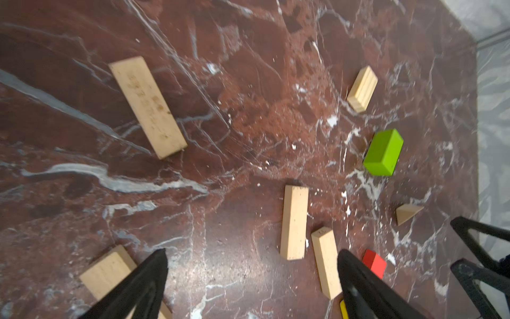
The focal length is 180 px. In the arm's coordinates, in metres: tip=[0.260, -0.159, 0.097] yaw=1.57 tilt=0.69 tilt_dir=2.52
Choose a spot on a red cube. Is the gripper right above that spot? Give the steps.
Red cube: at (374, 264)
Spot straight below the gripper: (211, 220)
Gap right in the image ≈ 0.233 m
Gap up in the image ≈ -0.080 m
Image right, in the arm's axes = (cos(yaw), sin(yaw)) = (cos(1.57), sin(1.57)) = (0.001, 1.000)
Image up, in the arm's axes = (-sin(yaw), cos(yaw)) = (-1.000, 0.001)
Move = gap right * image right + gap up * image up = 0.233 * (0.001, 1.000) + (-0.080) * (-1.000, 0.001) = (0.080, 0.233) m
Goal = tip + move = (0.260, -0.159) + (0.080, 0.233) = (0.340, 0.074) m
Distance to move = sqrt(0.080^2 + 0.233^2) = 0.246 m
Lined up (within 0.02 m)? 0.246 >= 0.02, so no
